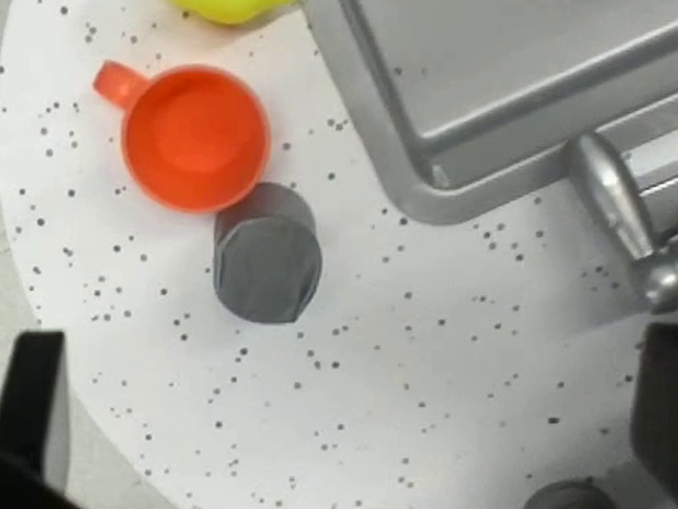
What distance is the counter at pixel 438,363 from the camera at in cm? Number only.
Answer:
47.4
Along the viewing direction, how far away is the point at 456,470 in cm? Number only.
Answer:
48.9
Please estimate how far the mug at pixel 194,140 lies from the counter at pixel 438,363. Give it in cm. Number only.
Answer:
14.6
